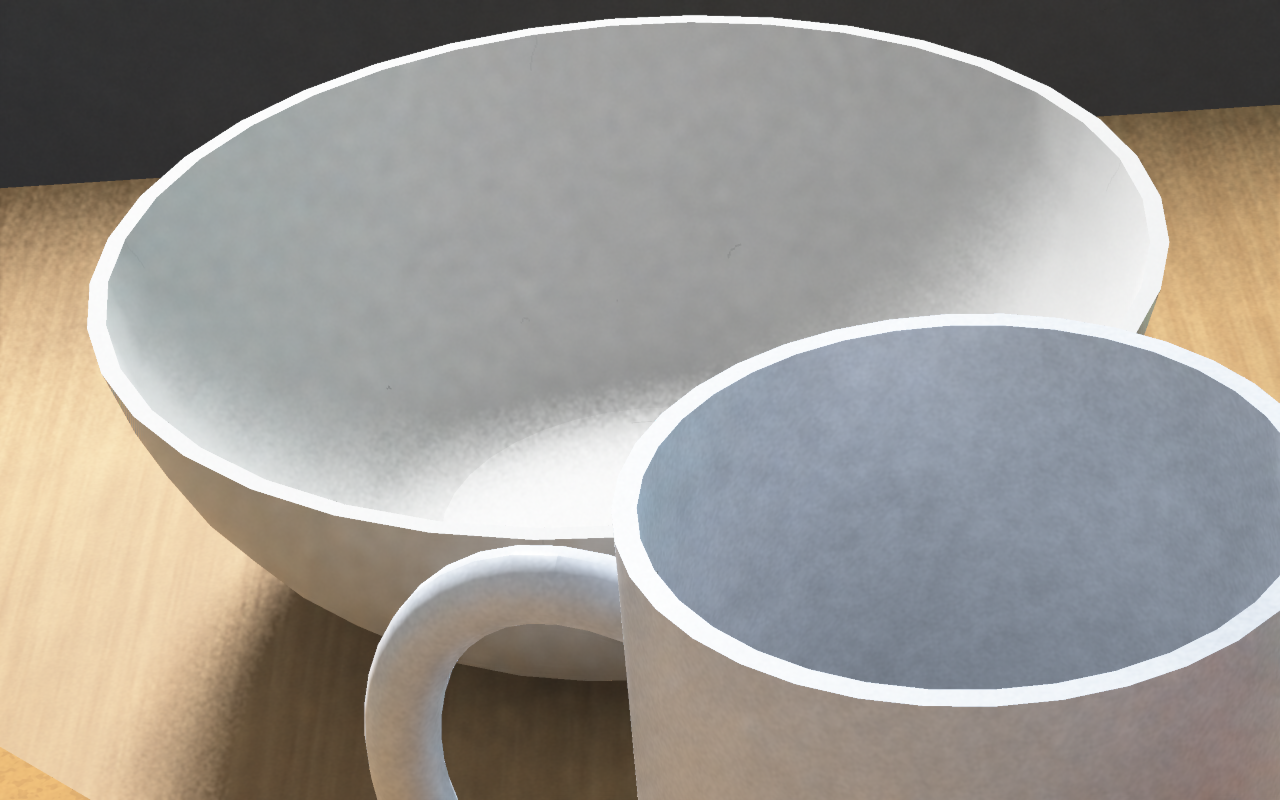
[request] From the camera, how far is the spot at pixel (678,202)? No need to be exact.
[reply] 59 centimeters.
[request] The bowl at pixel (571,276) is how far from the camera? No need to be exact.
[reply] 59 centimeters.
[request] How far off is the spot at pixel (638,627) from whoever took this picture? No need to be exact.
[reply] 36 centimeters.
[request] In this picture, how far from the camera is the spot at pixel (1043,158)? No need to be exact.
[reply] 55 centimeters.
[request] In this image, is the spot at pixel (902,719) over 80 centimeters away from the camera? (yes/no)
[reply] No.
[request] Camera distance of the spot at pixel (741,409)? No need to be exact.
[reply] 40 centimeters.
